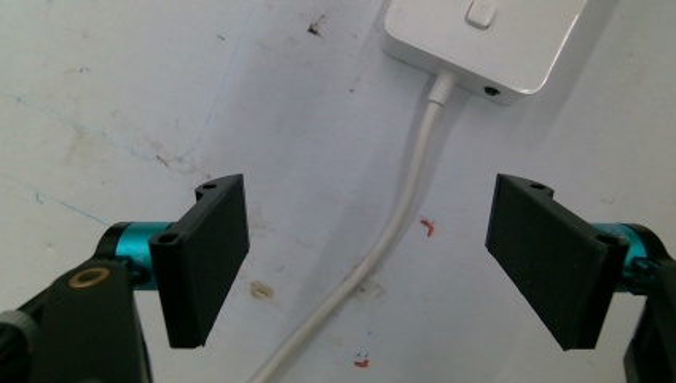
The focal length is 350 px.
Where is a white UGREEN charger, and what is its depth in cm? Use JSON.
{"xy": [493, 40], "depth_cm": 16.8}
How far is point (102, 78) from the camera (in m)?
0.22
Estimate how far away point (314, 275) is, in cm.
21.9
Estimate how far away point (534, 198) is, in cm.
8.8
